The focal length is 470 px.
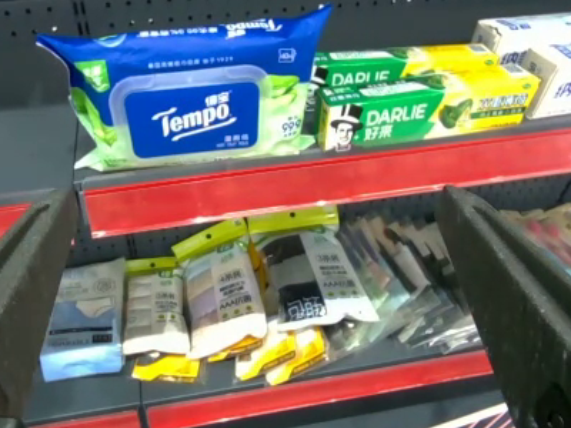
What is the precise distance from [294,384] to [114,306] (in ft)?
0.946

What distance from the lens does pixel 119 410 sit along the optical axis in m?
0.595

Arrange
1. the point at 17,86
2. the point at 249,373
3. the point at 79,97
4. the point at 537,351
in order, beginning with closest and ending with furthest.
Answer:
the point at 537,351 < the point at 79,97 < the point at 17,86 < the point at 249,373

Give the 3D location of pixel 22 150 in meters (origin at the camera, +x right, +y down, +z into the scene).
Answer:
(-0.210, -0.051, 0.349)

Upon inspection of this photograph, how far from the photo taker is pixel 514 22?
1.312 feet

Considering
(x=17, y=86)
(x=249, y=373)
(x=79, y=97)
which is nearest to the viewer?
(x=79, y=97)

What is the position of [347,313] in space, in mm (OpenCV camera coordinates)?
(76, 125, 604)

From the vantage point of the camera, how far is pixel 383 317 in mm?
620

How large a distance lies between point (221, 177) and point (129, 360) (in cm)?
44.6

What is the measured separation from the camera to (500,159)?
1.141 feet

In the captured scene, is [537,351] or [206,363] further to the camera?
[206,363]

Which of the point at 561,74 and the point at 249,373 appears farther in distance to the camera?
the point at 249,373

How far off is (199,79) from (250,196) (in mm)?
84

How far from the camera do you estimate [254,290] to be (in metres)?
0.675

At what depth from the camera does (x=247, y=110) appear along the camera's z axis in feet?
0.929

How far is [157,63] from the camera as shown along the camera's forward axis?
0.256 meters

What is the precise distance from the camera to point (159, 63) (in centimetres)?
25.7

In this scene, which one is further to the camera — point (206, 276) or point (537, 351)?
point (206, 276)

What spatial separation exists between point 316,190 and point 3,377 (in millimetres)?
259

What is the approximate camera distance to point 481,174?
350mm

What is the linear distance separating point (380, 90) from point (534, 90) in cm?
10.5

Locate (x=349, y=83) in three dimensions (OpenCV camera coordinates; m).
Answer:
(0.044, -0.093, 0.346)

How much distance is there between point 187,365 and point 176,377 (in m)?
0.022
